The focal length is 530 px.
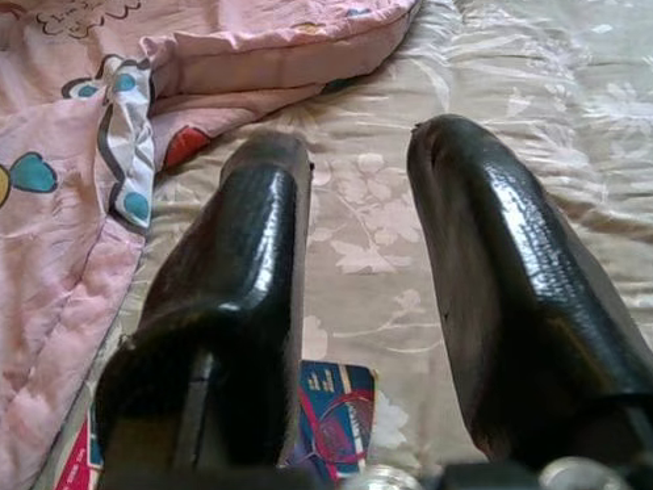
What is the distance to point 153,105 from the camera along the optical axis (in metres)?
0.584

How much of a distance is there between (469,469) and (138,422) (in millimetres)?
43

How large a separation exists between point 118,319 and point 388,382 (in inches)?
9.10

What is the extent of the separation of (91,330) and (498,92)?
0.480m

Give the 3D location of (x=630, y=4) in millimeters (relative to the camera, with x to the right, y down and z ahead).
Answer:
(400, -317, 660)

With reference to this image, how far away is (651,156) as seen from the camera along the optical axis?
1.647 feet

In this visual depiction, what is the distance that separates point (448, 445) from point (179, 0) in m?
0.699

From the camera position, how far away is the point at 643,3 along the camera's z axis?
25.90 inches

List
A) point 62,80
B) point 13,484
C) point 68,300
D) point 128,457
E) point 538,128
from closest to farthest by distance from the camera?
point 128,457 → point 13,484 → point 68,300 → point 538,128 → point 62,80

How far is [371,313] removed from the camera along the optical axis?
1.429ft

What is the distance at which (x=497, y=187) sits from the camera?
72 mm

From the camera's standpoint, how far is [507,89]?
58.8cm

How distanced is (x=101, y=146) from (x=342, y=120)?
0.810 feet

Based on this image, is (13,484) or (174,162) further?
(174,162)

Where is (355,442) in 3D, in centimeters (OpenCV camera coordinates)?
(2.0, 13.4, 36.1)

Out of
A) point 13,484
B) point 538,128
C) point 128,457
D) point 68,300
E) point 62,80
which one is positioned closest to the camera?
point 128,457

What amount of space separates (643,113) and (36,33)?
2.607 feet

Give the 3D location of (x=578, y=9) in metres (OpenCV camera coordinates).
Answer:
(0.334, -0.311, 0.668)

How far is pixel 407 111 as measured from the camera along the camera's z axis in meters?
0.585

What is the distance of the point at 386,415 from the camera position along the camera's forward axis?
0.385 metres

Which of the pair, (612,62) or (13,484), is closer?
(13,484)

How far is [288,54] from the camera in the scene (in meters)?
0.583

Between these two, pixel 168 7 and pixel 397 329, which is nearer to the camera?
pixel 397 329
